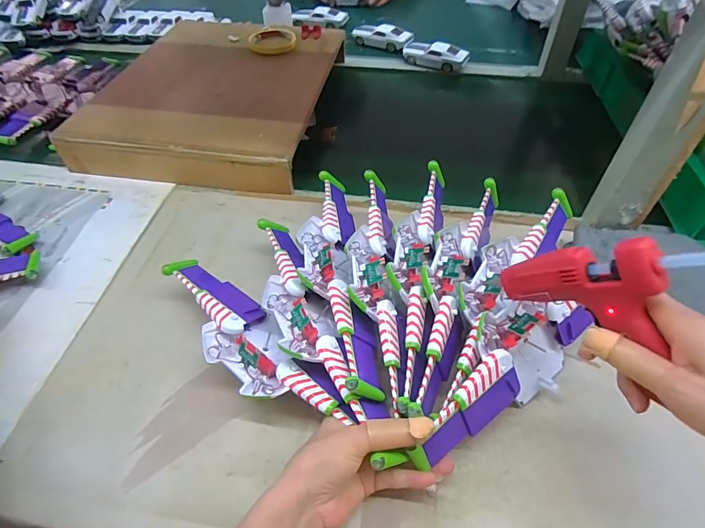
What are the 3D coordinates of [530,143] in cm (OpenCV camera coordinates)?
(38.7, -26.1, 91.1)

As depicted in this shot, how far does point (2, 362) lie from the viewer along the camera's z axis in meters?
0.442

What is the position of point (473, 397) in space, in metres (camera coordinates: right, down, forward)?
(0.101, 0.111, 0.349)

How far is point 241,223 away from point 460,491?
1.336 ft

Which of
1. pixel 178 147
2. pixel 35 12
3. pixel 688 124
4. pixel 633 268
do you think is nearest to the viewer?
pixel 633 268

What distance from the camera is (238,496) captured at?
0.357m

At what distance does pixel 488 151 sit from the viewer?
0.921 meters

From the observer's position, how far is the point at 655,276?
0.850 feet

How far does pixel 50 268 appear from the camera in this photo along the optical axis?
1.710ft

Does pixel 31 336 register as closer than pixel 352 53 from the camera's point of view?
Yes

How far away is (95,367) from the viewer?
438 mm

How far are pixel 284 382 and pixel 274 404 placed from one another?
0.050m

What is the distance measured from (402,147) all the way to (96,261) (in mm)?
626

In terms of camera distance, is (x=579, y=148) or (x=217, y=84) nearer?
(x=217, y=84)

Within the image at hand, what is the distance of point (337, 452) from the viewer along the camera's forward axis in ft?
1.025

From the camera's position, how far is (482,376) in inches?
13.87

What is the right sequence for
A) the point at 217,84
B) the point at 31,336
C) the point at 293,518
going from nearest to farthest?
the point at 293,518 < the point at 31,336 < the point at 217,84

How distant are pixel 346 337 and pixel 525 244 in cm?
21.0

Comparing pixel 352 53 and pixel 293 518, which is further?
pixel 352 53

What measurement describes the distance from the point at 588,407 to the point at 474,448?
123 mm

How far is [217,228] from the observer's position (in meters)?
0.565

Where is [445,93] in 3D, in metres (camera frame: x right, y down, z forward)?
(0.193, -0.354, 0.871)

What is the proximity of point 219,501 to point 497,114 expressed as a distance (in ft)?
2.801
